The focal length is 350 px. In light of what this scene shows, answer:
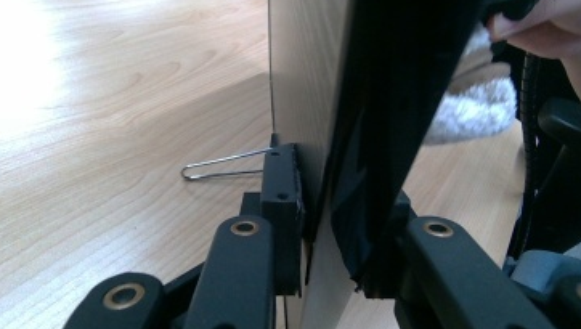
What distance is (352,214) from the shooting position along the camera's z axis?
71mm

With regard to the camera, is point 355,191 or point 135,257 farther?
point 135,257

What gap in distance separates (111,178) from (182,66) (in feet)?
0.481

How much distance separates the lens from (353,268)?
0.081 metres

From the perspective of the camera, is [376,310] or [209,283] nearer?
[209,283]

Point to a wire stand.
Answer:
(225,166)

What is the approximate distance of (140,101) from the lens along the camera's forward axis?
0.290 m

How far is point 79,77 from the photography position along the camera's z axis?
0.284 meters

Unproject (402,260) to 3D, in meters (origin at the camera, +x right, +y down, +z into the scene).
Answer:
(0.025, 0.022, 0.078)

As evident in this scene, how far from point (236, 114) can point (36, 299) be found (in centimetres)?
20.2

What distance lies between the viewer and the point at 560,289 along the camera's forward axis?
6.2cm

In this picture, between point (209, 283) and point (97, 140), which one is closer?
point (209, 283)

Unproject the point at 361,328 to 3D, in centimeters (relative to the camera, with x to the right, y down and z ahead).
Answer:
(4.7, 10.9, 23.0)

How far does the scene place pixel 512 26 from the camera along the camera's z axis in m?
0.175

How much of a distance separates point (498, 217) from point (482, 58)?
24.7cm

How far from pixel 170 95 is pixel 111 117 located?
56mm

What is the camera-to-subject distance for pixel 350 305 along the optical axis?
9.34 inches

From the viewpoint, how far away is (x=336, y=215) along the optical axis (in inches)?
2.82
